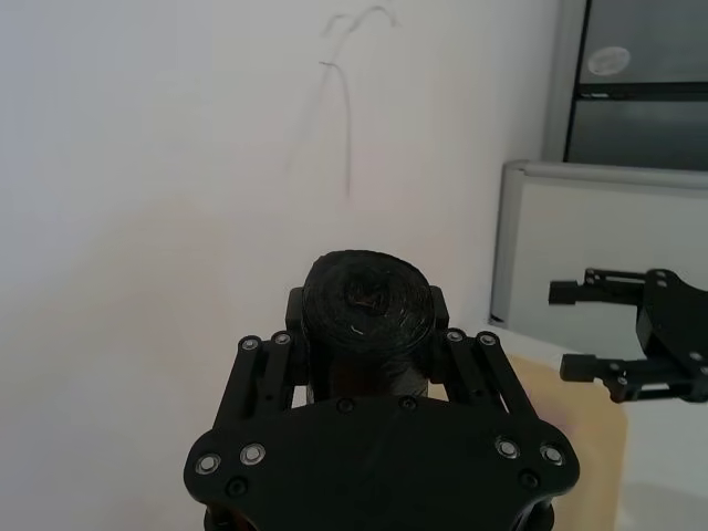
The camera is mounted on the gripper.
Q: whats closer to the camera the surface at (455, 365) or the surface at (675, 197)
A: The surface at (455, 365).
Q: Which object has the greater depth, the surface at (66, 34) or the surface at (163, 180)?
A: The surface at (163, 180).
Q: Calculate the distance from the surface at (439, 355) to the surface at (675, 197).
A: Roughly 628mm.
Q: Camera-to-surface at (183, 27) range?
A: Roughly 210mm.
Q: Camera-to-surface at (439, 355) range?
A: Roughly 152mm.
Q: Depth estimate for the surface at (472, 403), please.
A: Roughly 128mm.
